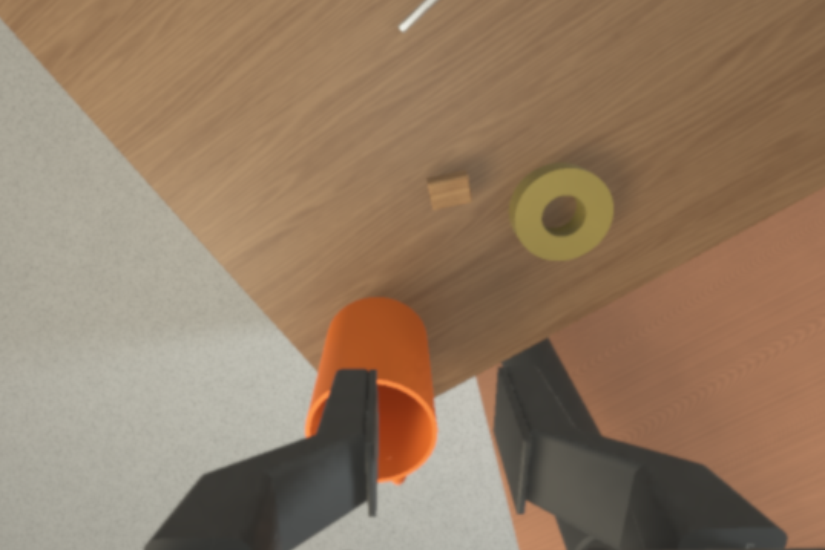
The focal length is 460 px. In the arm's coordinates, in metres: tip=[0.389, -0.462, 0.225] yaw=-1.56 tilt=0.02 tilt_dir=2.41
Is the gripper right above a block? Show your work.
Block: pixel (450, 189)
Going straight down, the gripper lands at: (409, 172)
Error right in the image ≈ 0.028 m
Error up in the image ≈ -0.008 m
Image right, in the arm's axes = (cos(yaw), sin(yaw)) = (cos(-1.56), sin(-1.56)) = (0.011, -1.000)
Image up, in the arm's axes = (-sin(yaw), cos(yaw)) = (1.000, 0.011)
Move = error right · image right + error up · image up = 0.028 · (0.011, -1.000) + (-0.008) · (1.000, 0.011) = (-0.008, -0.028) m
New position = tip + move = (0.389, -0.462) + (-0.008, -0.028) = (0.381, -0.490) m
Length of the move = √((-0.008)² + (-0.028)²) = 0.029 m
Lined up (within 0.02 m)? 0.029 ≥ 0.02, so no
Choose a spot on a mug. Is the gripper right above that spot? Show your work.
Mug: pixel (399, 363)
Going straight down, the gripper lands at: (409, 172)
Error right in the image ≈ -0.009 m
Error up in the image ≈ -0.108 m
Image right, in the arm's axes = (cos(yaw), sin(yaw)) = (cos(-1.56), sin(-1.56)) = (0.011, -1.000)
Image up, in the arm's axes = (-sin(yaw), cos(yaw)) = (1.000, 0.011)
Move = error right · image right + error up · image up = -0.009 · (0.011, -1.000) + (-0.108) · (1.000, 0.011) = (-0.108, 0.008) m
New position = tip + move = (0.389, -0.462) + (-0.108, 0.008) = (0.281, -0.454) m
Length of the move = √((-0.108)² + 0.008²) = 0.108 m
Lined up (within 0.02 m)? 0.108 ≥ 0.02, so no
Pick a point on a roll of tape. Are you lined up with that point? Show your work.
Roll of tape: pixel (572, 232)
Going straight down, the gripper lands at: (409, 172)
Error right in the image ≈ 0.120 m
Error up in the image ≈ -0.043 m
Image right, in the arm's axes = (cos(yaw), sin(yaw)) = (cos(-1.56), sin(-1.56)) = (0.011, -1.000)
Image up, in the arm's axes = (-sin(yaw), cos(yaw)) = (1.000, 0.011)
Move = error right · image right + error up · image up = 0.120 · (0.011, -1.000) + (-0.043) · (1.000, 0.011) = (-0.042, -0.120) m
New position = tip + move = (0.389, -0.462) + (-0.042, -0.120) = (0.347, -0.582) m
Length of the move = √((-0.042)² + (-0.120)²) = 0.127 m
Lined up (within 0.02 m)? 0.127 ≥ 0.02, so no
